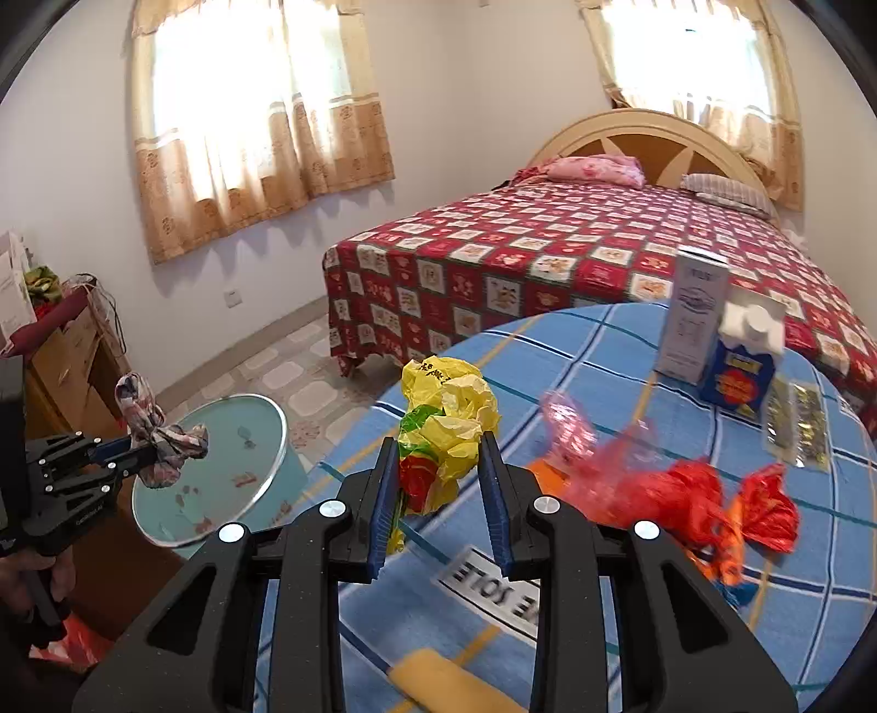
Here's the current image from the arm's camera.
width of the yellow plastic bag seen at column 452, row 405 in scene: 1.1 inches
measured distance the yellow plastic bag seen at column 452, row 405 to the red quilt seen at column 418, row 283: 29.2 inches
measured depth of the carton seen at column 701, row 271: 8.6 inches
camera-nearest of the red quilt seen at column 418, row 283 and the yellow plastic bag seen at column 452, row 405: the yellow plastic bag
